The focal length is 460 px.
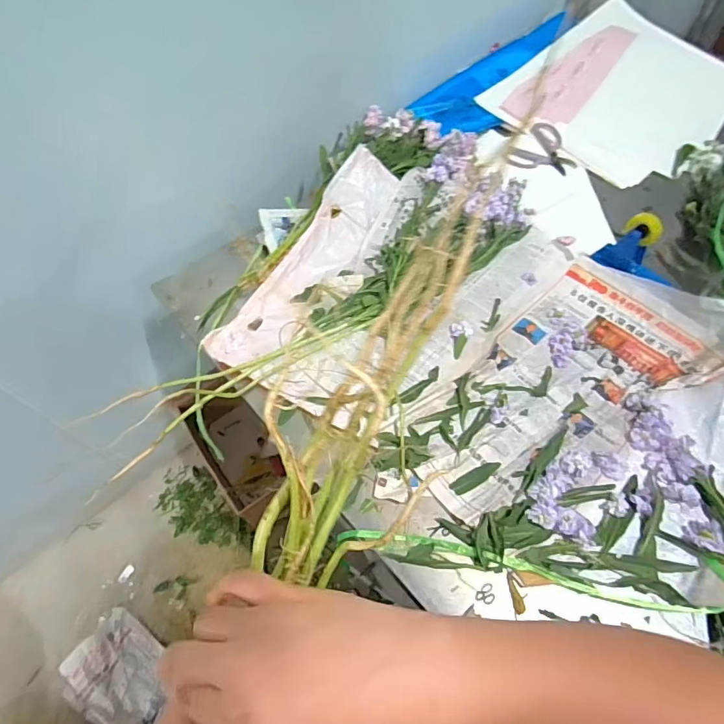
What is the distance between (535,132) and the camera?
3.640 ft

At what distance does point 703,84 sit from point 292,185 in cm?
106.9

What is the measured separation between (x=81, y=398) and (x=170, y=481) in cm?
45.2

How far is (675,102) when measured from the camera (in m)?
1.141

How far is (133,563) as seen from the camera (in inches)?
54.71

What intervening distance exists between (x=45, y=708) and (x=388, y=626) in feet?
4.824

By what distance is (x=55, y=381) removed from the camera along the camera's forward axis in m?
1.124

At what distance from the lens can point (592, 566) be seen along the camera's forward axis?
0.603 meters

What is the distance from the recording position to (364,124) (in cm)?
106.2

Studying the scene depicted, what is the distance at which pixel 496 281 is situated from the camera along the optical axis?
2.900 ft

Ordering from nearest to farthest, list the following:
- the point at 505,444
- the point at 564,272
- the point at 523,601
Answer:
1. the point at 523,601
2. the point at 505,444
3. the point at 564,272

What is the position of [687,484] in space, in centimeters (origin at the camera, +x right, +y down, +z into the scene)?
(45.6, 17.1, 64.9)

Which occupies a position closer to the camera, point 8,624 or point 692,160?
point 692,160

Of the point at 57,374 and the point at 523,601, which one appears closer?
the point at 523,601

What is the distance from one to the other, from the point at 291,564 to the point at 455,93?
4.036 ft

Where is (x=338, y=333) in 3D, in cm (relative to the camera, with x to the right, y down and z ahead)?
(-4.1, -4.8, 79.4)

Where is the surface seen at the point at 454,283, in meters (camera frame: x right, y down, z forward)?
(0.061, -0.052, 0.304)

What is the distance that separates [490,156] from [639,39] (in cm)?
58.3

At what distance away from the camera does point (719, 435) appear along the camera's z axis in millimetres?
700

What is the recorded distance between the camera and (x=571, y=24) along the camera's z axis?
1.289 m

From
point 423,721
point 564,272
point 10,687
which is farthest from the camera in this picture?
point 10,687

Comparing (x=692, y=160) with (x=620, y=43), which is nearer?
(x=692, y=160)

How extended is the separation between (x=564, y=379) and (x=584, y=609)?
341 mm
